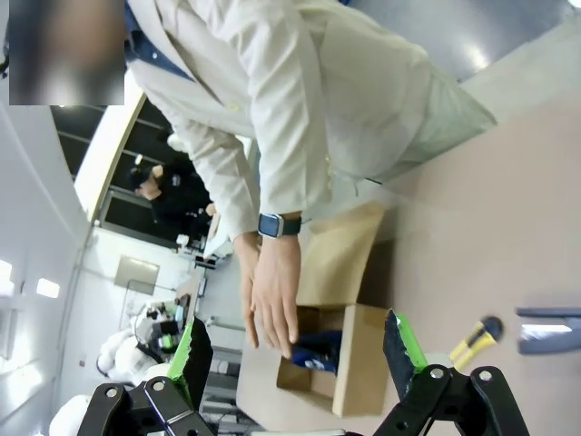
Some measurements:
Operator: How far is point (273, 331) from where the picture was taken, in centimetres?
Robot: ~49 centimetres
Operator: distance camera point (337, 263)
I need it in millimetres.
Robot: ~611 millimetres
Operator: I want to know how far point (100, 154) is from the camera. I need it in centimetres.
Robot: ~546 centimetres
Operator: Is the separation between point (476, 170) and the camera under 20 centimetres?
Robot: No
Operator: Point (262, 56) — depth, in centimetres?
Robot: ~39 centimetres
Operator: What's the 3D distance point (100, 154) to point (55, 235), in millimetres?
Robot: ~2565 millimetres
